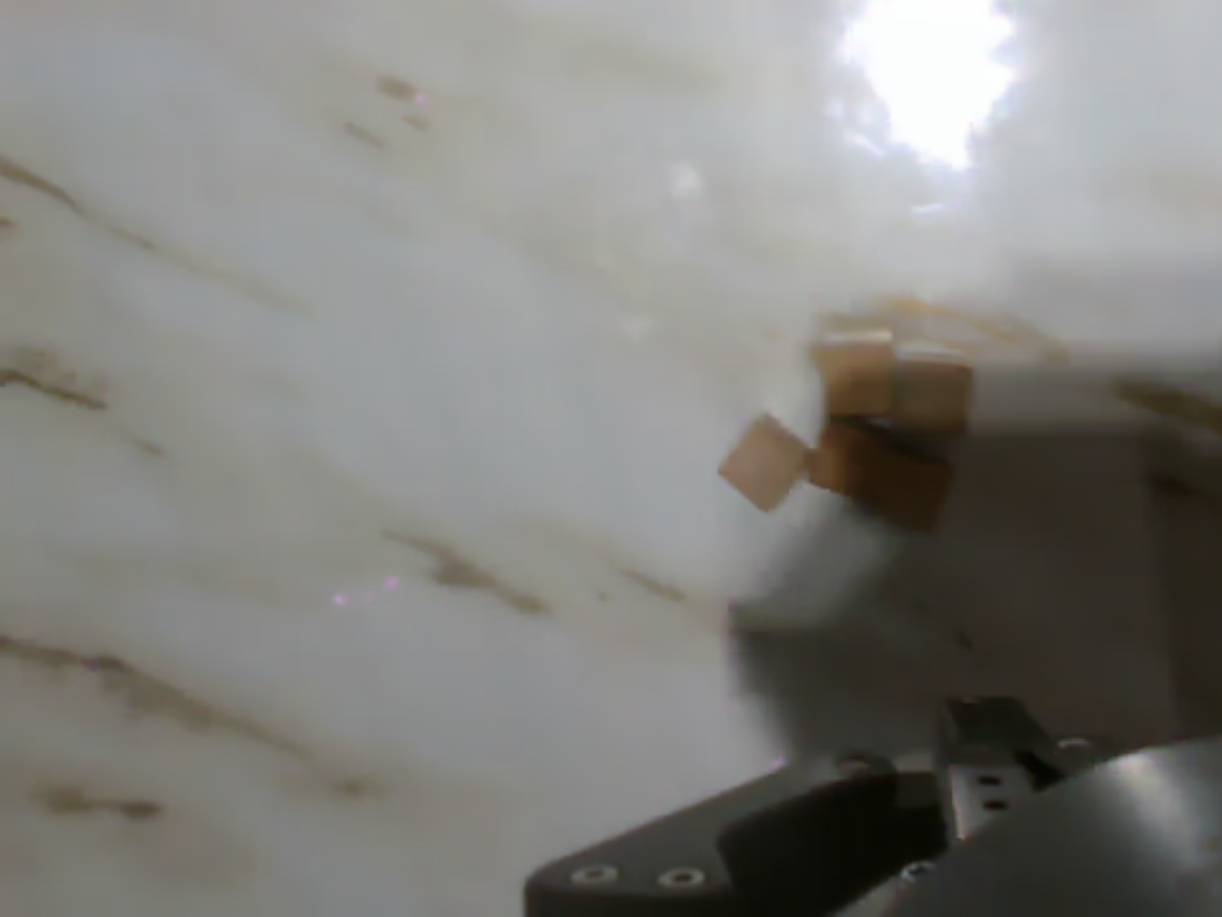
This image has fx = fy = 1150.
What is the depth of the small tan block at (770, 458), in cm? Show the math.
True span ≈ 2.2 cm
Endpoints: (743, 492), (791, 433)
Span in pixels = sqrt((791 - 743)^2 + (492 - 433)^2) = 76 px
Distance = focal length * true span / span in pixels = 1150 * 2.2 / 76 = 33.3 cm
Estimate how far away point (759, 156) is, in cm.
31.0
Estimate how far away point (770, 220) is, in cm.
31.3
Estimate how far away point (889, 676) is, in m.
0.336
